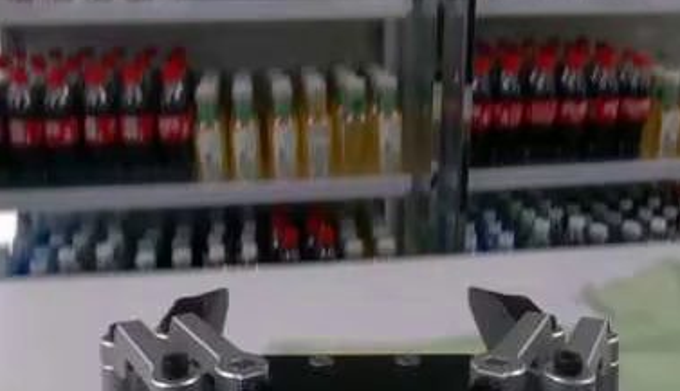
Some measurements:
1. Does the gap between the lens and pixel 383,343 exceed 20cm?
Yes
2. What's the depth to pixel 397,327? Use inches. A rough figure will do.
Roughly 23in
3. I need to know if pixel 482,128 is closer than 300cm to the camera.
Yes
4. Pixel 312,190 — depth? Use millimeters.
Roughly 1192mm
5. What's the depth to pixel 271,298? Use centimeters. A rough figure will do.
Roughly 62cm
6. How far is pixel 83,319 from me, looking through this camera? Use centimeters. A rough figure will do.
Roughly 58cm
